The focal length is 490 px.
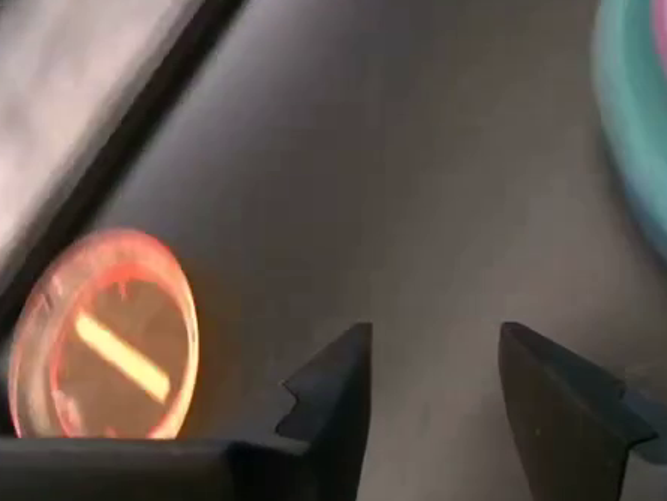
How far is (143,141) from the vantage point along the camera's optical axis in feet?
1.252

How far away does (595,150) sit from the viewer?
23.1 cm

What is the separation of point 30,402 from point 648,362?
382 millimetres

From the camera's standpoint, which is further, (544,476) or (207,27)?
(207,27)

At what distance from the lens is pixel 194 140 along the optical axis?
0.365 meters

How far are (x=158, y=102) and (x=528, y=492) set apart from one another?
352 mm

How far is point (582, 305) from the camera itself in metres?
0.216

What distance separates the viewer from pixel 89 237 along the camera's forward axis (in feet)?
1.241

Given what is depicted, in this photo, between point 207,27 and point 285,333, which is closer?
point 285,333

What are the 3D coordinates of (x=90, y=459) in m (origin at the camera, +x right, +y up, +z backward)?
(-0.018, -0.015, -0.037)

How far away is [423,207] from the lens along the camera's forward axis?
0.882 ft

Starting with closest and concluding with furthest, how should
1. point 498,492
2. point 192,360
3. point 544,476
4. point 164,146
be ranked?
point 544,476 → point 498,492 → point 192,360 → point 164,146

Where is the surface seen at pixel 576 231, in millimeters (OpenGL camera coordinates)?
(119, 9, -226)

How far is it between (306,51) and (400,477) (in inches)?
10.75

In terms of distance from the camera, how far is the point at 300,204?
1.008 ft

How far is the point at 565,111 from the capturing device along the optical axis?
0.795 ft

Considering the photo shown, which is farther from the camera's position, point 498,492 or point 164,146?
point 164,146

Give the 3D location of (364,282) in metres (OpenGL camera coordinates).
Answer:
(0.018, -0.018, -0.274)

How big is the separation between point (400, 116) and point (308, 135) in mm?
64

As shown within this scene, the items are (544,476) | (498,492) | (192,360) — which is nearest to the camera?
(544,476)

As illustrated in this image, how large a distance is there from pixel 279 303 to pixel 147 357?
0.313 ft

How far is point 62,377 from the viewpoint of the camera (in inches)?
13.65

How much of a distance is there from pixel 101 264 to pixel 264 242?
130 millimetres
